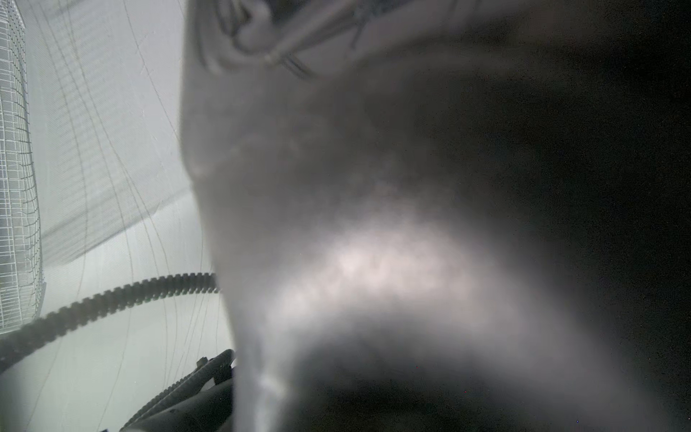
<question>I need the actual distance from the surface at (239, 367) to the surface at (192, 391), not the on-screen one. Roughly is fine.</question>
<answer>4 inches</answer>
<question>Distance of the surface at (192, 391) from the lens? Roughly is fine.</question>
<answer>5 inches</answer>
<question>How far is the surface at (248, 399) from me, looking through this camera? Roughly is fine.</question>
<answer>3 inches</answer>
